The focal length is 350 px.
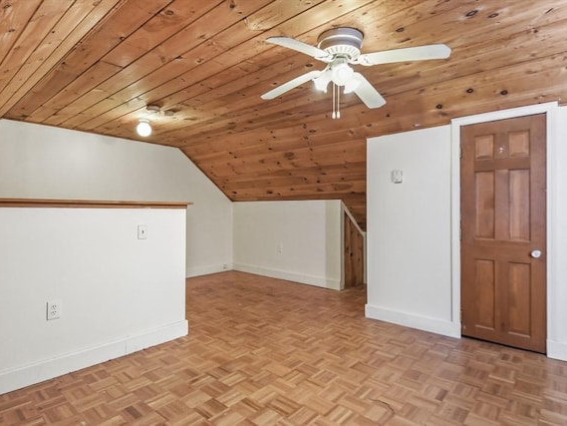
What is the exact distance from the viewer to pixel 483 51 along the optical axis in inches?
78.1

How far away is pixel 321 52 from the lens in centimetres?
167

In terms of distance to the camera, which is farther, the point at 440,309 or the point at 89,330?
the point at 440,309

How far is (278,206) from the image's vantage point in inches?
212

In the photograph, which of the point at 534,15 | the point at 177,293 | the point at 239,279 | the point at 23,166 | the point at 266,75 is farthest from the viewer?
the point at 239,279

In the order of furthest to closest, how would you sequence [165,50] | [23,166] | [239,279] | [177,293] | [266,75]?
[239,279] > [23,166] > [177,293] > [266,75] > [165,50]

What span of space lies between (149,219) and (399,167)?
227cm

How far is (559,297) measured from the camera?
2.50 meters

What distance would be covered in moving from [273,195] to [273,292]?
1.55 metres

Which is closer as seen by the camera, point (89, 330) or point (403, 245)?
point (89, 330)

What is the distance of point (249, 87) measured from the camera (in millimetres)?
2644

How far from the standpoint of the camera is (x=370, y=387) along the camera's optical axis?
7.04 feet

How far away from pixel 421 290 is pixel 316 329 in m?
1.02

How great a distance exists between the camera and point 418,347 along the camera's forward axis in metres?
2.75

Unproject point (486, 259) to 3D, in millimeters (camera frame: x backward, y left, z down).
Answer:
(-2817, -1651, 380)

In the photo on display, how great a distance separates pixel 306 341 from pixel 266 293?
163 cm

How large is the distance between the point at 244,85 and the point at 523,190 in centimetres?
225

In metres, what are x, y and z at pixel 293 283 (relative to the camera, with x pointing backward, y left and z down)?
(-5.03, -0.15, 1.03)

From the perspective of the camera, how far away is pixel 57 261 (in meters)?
2.32

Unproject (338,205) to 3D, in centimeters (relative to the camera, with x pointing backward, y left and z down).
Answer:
(-466, -74, -11)

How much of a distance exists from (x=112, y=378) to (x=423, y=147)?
9.89 feet

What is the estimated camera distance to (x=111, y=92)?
276 centimetres

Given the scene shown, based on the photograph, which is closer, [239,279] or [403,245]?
[403,245]
